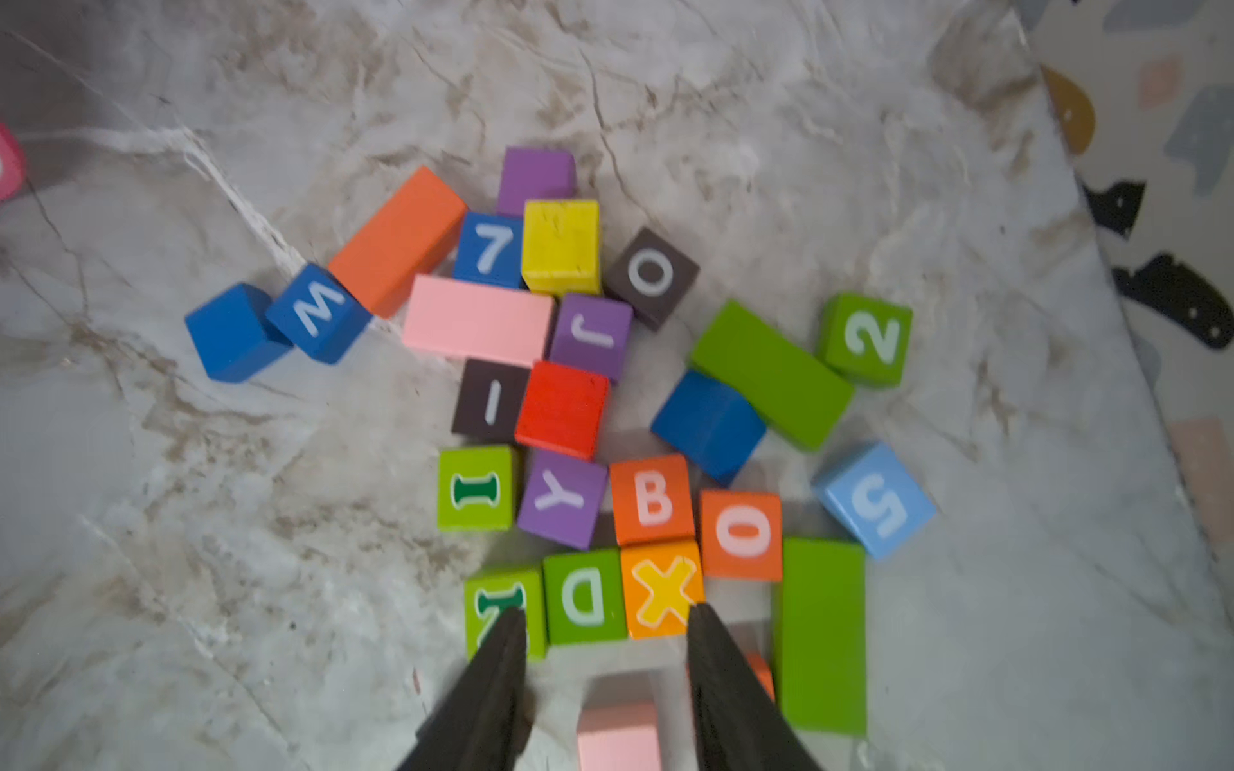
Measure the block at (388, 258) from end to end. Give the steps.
Physical span ≈ 5.9 cm
Endpoints: (354, 296), (452, 190)
Span in pixels = √((452 − 354)² + (296 − 190)²) = 144 px
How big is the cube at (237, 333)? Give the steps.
Physical span ≈ 3.2 cm
Endpoints: (198, 353), (266, 319)
Span in pixels = √((266 − 198)² + (353 − 319)²) = 76 px
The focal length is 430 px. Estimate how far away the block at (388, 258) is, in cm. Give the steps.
Depth = focal length × physical span / span in pixels = 430 × 5.9 / 144 = 17.6 cm
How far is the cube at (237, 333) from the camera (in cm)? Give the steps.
Depth = focal length × physical span / span in pixels = 430 × 3.2 / 76 = 18.1 cm
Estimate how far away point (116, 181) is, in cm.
21.5
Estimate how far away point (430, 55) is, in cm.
21.6
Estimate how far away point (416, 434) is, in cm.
18.7
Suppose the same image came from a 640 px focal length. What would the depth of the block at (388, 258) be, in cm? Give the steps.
Depth = focal length × physical span / span in pixels = 640 × 5.9 / 144 = 26.2 cm
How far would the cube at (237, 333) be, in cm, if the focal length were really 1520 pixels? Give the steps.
Depth = focal length × physical span / span in pixels = 1520 × 3.2 / 76 = 64.0 cm
